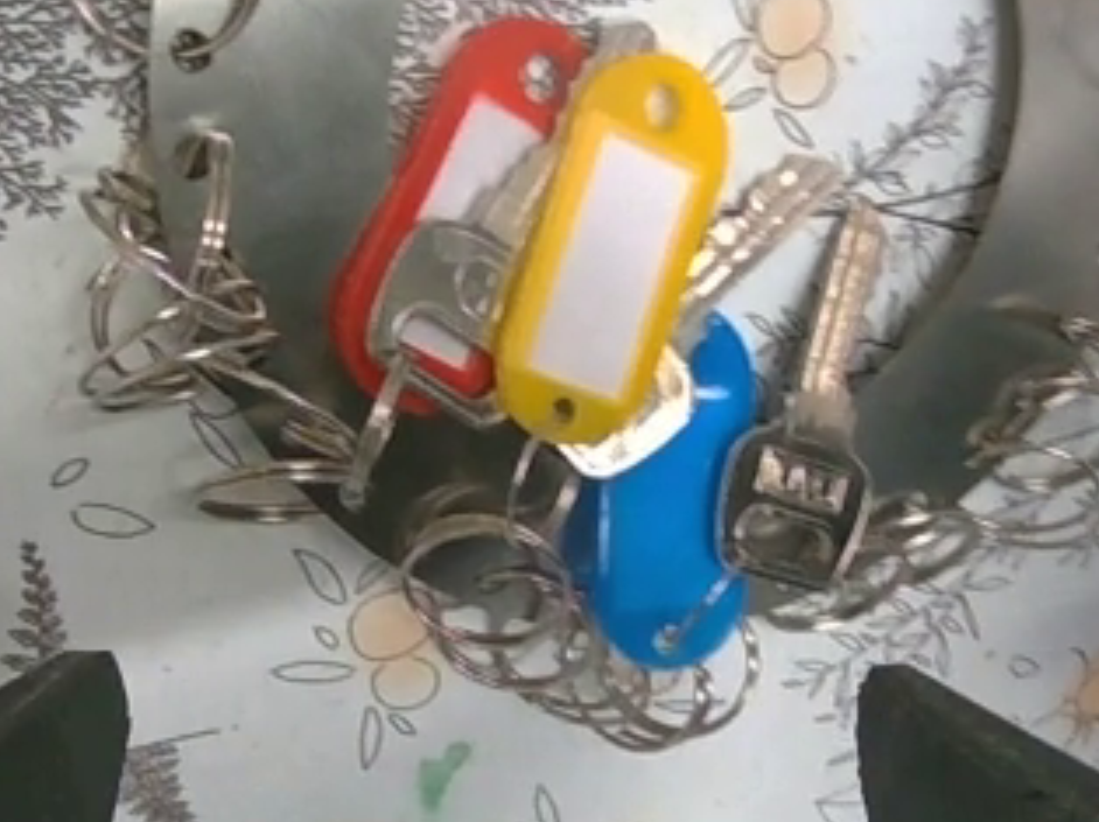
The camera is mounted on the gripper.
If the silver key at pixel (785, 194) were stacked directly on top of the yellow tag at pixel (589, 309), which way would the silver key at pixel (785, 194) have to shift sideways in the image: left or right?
left
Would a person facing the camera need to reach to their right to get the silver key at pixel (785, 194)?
no
